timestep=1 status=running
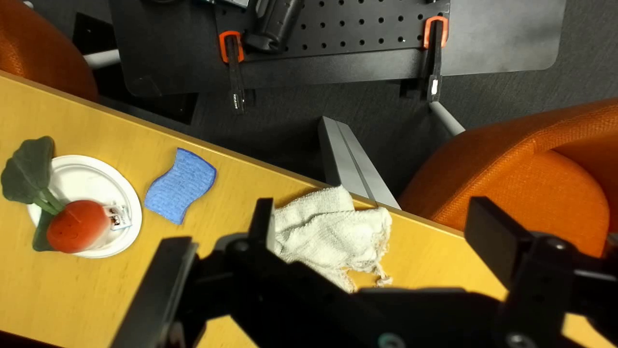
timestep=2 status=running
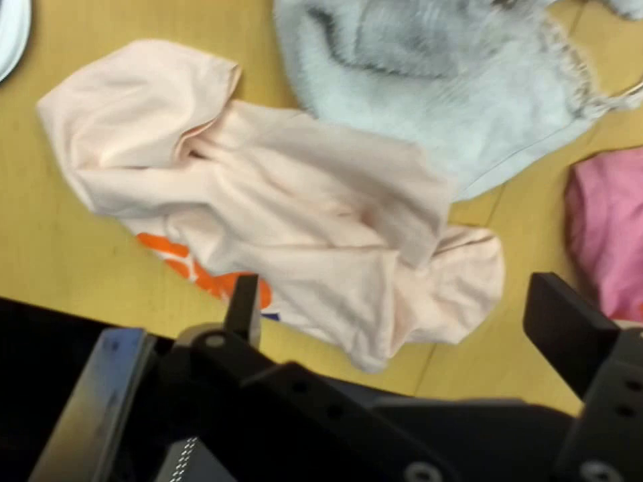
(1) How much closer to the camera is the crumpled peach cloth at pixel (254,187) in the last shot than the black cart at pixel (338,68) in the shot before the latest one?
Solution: 0.133 meters
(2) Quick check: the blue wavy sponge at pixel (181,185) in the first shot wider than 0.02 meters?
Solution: Yes
